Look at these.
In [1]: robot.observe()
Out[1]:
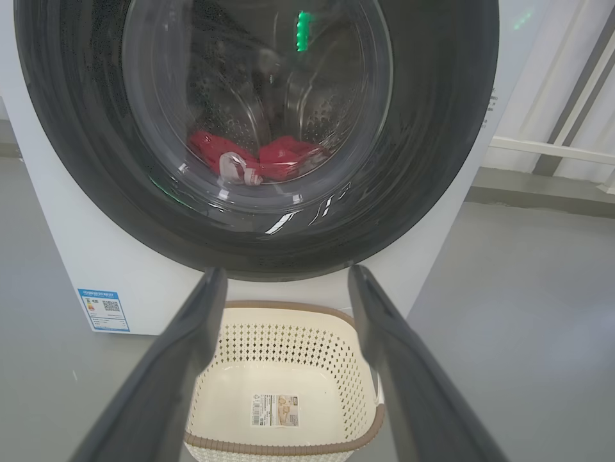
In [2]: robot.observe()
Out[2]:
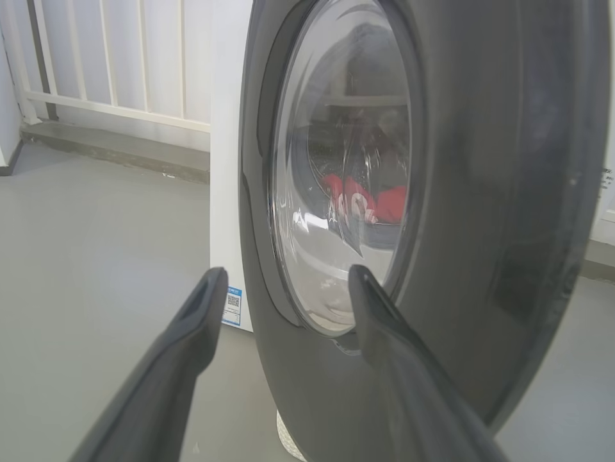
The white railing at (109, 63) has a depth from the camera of 54 in.
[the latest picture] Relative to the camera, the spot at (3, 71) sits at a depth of 51 in.
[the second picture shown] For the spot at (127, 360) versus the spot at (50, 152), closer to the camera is the spot at (127, 360).
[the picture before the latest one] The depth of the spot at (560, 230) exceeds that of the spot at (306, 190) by 33 in.
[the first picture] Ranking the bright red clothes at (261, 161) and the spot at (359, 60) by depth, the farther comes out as the bright red clothes at (261, 161).
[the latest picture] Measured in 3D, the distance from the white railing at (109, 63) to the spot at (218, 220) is 51 in.
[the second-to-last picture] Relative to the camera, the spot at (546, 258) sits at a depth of 43 in.
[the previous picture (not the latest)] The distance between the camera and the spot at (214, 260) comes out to 17 in.
